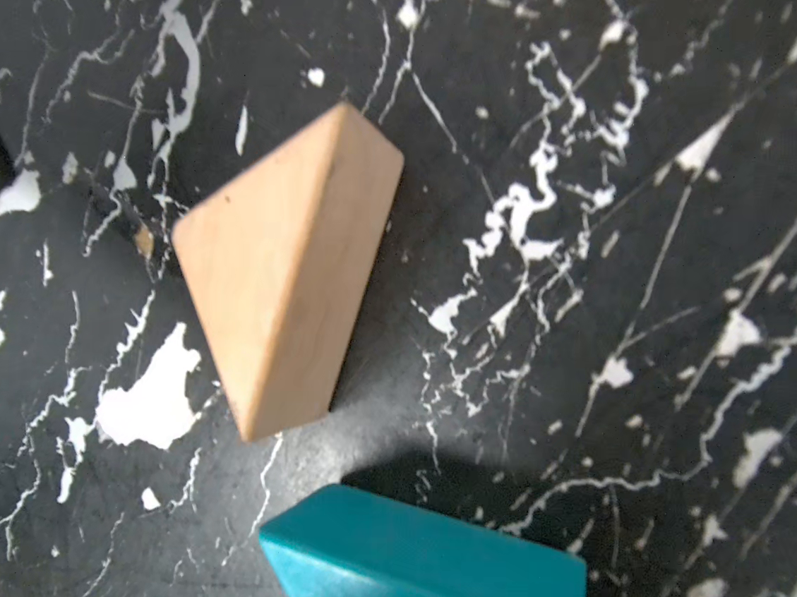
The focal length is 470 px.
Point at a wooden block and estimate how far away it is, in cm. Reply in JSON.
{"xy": [274, 247], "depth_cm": 8.2}
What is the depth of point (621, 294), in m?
0.093
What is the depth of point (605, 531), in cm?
9.6
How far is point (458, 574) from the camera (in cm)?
7.9
